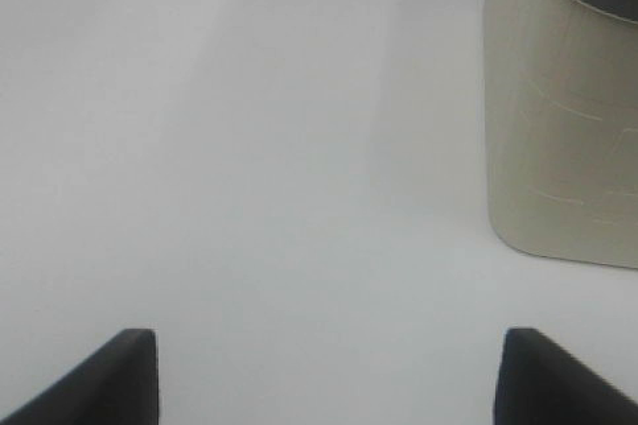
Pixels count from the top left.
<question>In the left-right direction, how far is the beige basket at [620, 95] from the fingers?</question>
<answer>For the beige basket at [620, 95]: 0.146 meters right.</answer>
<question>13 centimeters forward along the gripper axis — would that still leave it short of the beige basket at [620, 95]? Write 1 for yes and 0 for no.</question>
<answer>1</answer>
